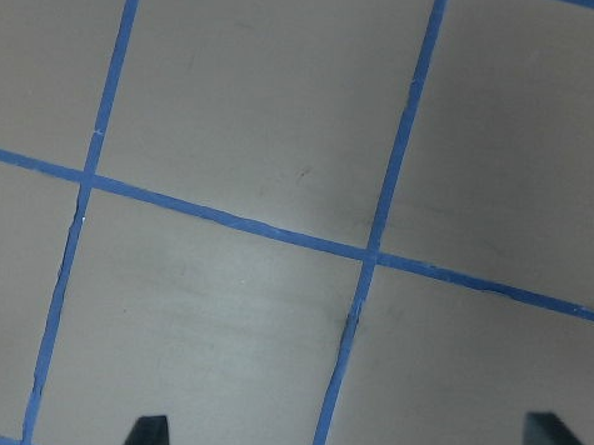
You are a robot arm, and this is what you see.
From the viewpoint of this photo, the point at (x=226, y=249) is 476 mm away.
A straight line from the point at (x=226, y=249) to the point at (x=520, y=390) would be 268 mm long.
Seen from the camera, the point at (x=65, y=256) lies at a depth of 482 mm.
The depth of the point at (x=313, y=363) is 480 mm.
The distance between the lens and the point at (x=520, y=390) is 475 mm.
